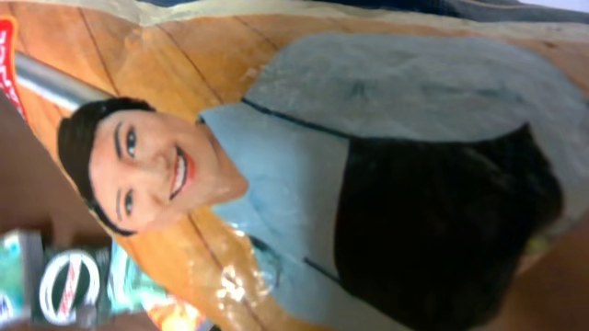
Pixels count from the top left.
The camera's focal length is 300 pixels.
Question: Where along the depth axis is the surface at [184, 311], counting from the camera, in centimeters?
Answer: 23.5

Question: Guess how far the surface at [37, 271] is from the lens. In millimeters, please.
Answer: 275

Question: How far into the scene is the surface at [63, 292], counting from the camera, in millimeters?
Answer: 258

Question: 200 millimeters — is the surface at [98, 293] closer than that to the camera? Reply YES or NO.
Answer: NO

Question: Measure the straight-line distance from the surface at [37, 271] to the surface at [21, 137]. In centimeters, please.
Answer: 16.0

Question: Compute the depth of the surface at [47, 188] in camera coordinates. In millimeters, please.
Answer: 314

